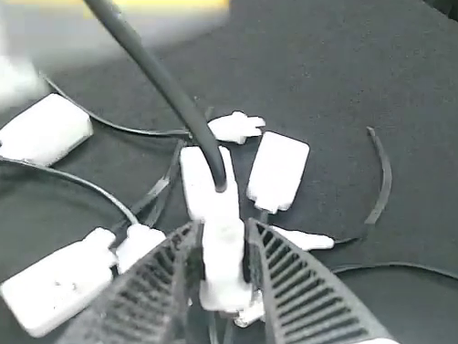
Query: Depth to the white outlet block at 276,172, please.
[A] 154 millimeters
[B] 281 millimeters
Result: [B] 281 millimeters
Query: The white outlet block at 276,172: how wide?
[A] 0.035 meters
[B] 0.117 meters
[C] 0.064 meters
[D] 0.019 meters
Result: [A] 0.035 meters
